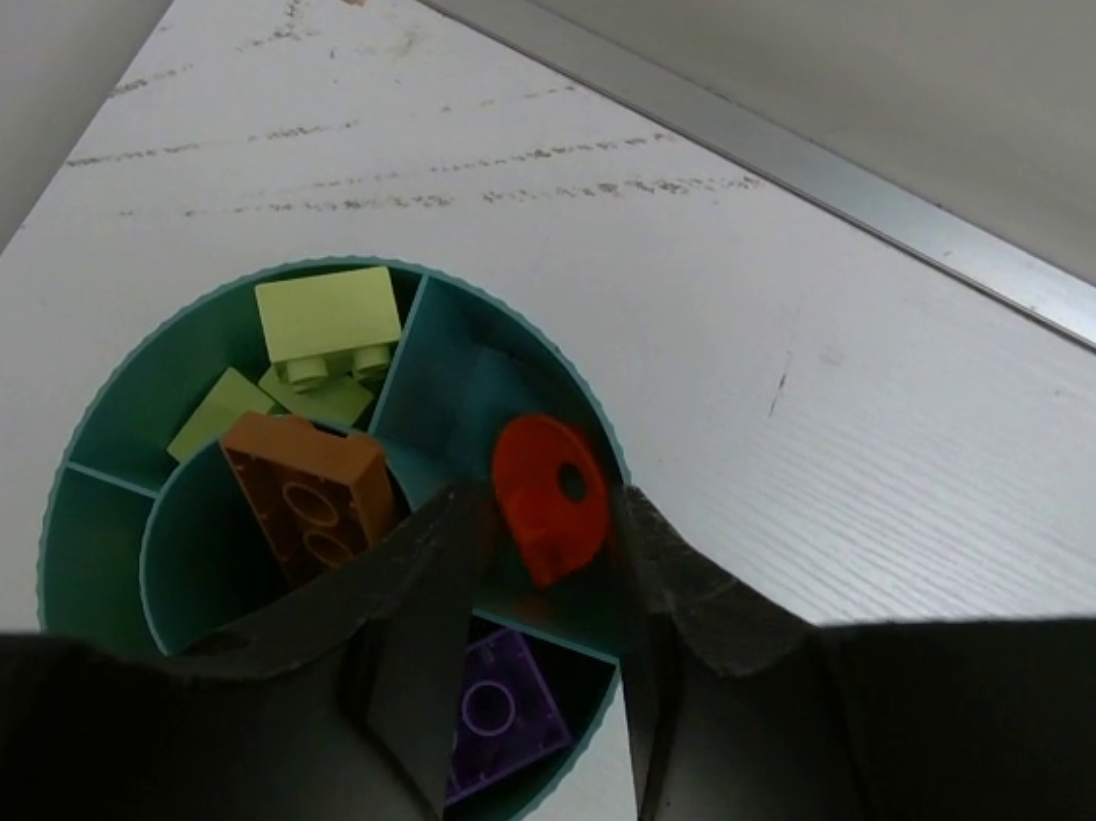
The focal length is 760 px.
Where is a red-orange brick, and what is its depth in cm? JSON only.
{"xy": [552, 467], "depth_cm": 22.7}
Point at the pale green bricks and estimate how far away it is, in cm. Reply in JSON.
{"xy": [332, 316], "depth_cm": 18.4}
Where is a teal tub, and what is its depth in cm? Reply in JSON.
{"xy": [190, 533], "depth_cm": 16.9}
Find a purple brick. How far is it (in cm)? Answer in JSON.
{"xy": [508, 707], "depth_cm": 18.5}
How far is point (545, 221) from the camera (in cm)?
28.7
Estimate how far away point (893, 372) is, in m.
0.269
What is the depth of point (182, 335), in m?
0.199
